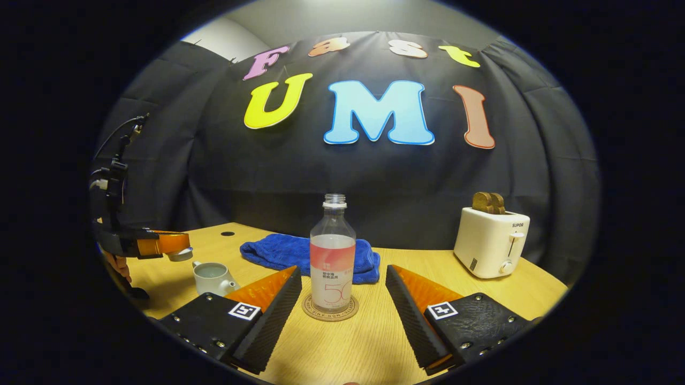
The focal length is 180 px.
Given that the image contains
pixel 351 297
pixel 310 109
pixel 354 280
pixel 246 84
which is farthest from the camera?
pixel 246 84

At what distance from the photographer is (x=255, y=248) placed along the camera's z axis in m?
0.362

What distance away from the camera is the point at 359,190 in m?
0.522

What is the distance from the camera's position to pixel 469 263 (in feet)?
0.933

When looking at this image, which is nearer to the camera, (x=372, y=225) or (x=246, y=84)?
(x=372, y=225)

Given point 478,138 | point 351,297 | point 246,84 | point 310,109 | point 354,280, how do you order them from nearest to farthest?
point 351,297 < point 354,280 < point 478,138 < point 310,109 < point 246,84

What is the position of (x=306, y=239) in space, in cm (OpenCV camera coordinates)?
(-9.9, 13.3, 44.4)

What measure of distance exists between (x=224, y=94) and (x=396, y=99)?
1.054 metres

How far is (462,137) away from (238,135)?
92.0cm

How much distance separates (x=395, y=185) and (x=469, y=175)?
0.826ft

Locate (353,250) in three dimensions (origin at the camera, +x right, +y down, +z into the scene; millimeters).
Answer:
(13, 73, 196)

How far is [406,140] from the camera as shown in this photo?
47.8cm

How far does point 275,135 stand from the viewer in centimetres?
58.8

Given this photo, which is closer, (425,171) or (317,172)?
(425,171)

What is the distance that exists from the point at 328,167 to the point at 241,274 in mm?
430

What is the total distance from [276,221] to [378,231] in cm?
37.5

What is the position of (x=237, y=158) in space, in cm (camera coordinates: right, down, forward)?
(-47.8, -19.7, 64.9)

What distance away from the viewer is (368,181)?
51.4cm

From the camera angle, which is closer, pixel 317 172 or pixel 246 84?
pixel 317 172

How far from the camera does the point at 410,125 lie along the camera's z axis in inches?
18.59

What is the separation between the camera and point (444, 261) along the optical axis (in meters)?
0.366

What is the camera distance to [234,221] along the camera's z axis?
2.234 ft

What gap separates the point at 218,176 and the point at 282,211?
45.2cm
